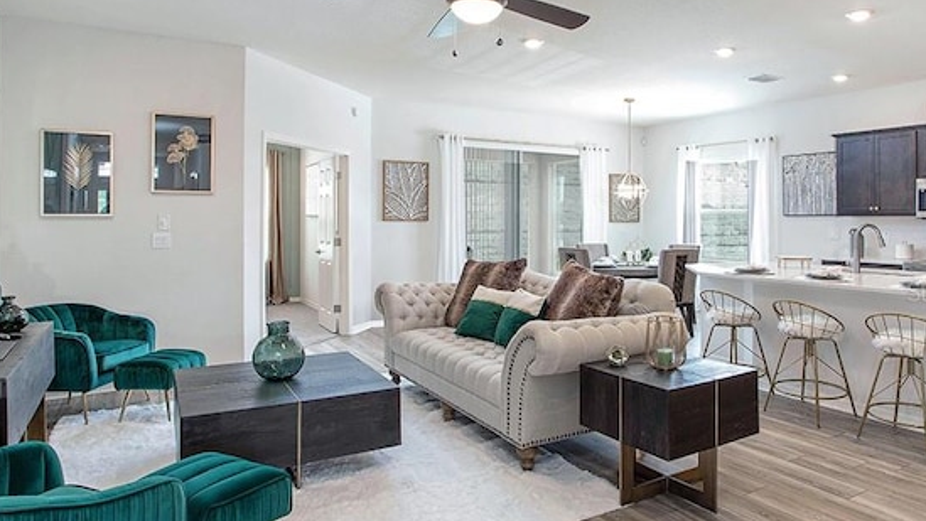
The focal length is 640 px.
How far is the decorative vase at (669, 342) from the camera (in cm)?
320.6
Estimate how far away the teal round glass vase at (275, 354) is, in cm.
342.8
